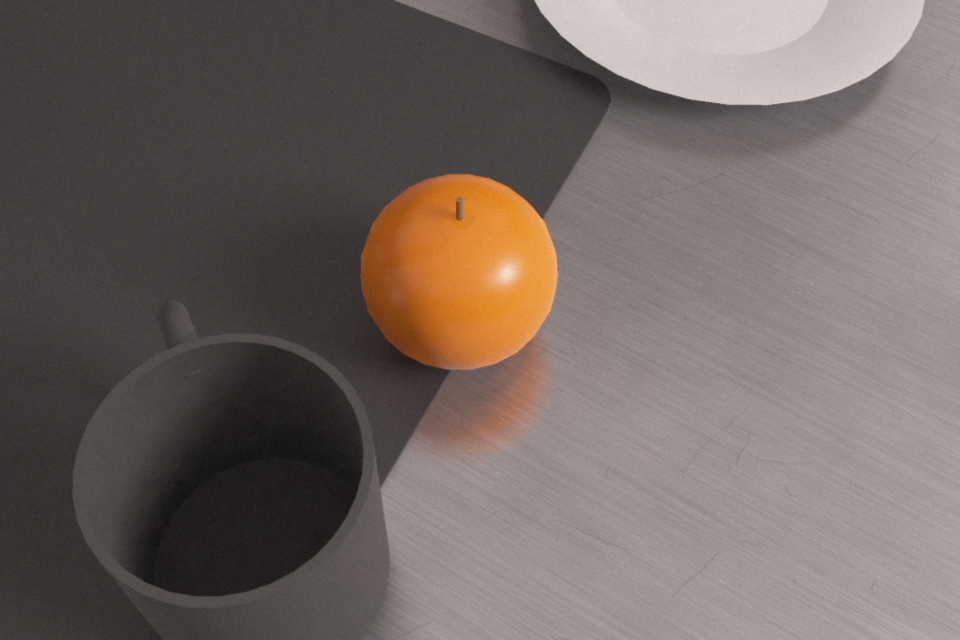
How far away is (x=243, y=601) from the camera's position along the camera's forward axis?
0.941 feet

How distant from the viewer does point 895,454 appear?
0.411m

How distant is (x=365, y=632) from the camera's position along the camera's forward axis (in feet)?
1.212

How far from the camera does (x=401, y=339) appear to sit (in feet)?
1.280

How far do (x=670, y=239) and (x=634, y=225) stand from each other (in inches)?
0.64

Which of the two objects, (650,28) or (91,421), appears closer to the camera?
(91,421)

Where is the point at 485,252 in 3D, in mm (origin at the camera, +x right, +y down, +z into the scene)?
(2, -23, 374)

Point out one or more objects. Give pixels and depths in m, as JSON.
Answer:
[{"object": "mug", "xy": [236, 491], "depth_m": 0.392}]

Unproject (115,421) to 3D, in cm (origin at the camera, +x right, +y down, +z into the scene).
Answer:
(-10.7, 3.0, 32.2)

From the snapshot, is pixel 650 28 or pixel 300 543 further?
pixel 650 28

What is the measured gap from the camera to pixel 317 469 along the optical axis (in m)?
0.397

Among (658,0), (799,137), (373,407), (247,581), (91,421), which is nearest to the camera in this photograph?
(91,421)

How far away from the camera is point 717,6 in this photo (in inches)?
20.76

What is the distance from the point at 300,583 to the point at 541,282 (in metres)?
0.144

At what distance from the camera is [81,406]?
1.354ft

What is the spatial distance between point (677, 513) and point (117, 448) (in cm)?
19.5

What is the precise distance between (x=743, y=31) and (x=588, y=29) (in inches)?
2.99

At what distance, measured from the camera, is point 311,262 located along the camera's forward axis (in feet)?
1.474
